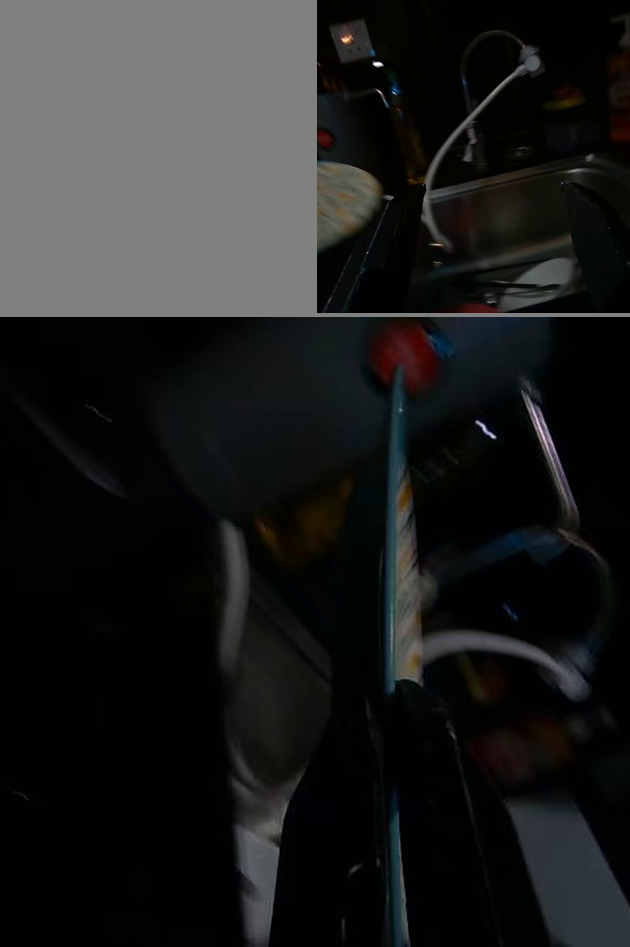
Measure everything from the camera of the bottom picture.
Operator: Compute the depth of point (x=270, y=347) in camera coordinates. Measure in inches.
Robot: 12.7 inches
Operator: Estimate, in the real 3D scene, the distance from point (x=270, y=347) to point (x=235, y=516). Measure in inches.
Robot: 4.8 inches
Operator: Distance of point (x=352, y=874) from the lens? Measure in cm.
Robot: 6.2 centimetres
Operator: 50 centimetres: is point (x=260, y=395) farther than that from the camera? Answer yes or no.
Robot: no
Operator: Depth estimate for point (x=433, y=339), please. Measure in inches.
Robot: 12.3 inches
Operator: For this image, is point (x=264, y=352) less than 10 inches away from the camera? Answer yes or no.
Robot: no
